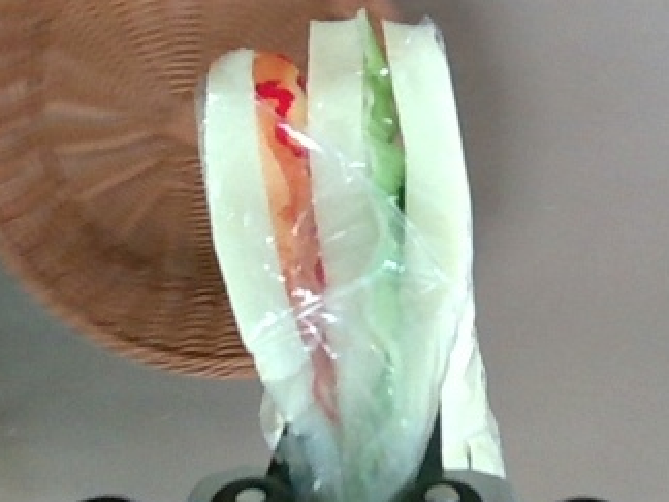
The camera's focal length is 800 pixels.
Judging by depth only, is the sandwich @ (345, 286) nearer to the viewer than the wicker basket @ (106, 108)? Yes
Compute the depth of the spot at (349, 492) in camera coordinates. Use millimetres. 125 mm
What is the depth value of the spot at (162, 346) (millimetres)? 505 mm
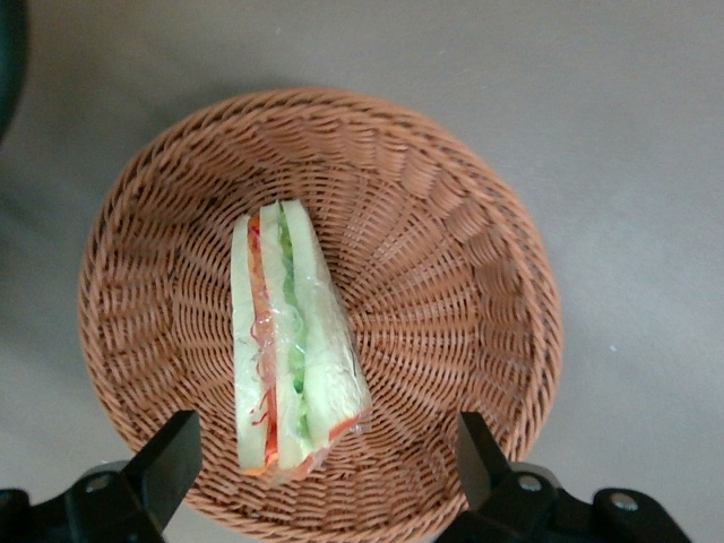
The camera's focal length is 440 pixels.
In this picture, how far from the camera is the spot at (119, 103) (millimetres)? 300 mm
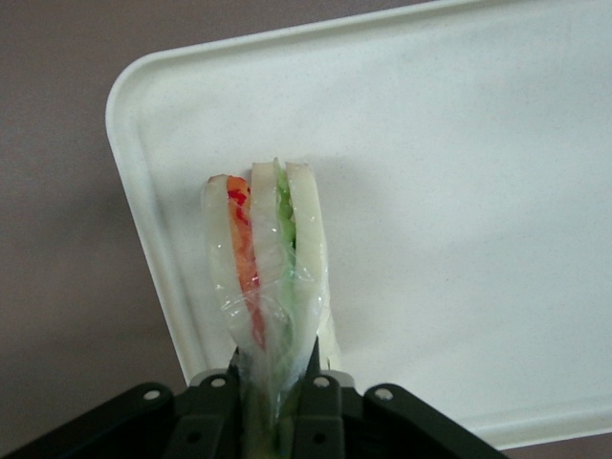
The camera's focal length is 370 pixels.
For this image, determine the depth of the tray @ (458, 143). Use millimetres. 195 mm
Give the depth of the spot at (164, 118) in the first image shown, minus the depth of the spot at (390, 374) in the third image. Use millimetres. 259 mm
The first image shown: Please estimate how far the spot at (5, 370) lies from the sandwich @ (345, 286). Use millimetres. 556 mm
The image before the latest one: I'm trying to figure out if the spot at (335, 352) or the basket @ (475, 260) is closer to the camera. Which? The spot at (335, 352)
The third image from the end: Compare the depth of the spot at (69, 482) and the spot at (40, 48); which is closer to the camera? The spot at (40, 48)
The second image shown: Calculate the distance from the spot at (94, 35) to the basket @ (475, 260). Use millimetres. 292 mm
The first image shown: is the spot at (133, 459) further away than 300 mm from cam Yes
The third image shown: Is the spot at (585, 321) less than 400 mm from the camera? Yes
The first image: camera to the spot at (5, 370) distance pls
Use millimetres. 632 mm
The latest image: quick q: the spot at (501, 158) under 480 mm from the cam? Yes
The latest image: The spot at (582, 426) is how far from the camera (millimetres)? 248 mm
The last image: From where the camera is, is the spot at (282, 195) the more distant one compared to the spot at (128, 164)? No
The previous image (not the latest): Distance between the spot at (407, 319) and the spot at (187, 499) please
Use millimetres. 191 mm
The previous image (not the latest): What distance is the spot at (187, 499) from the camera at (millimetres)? 292 mm
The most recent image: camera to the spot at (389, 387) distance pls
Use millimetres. 111 mm
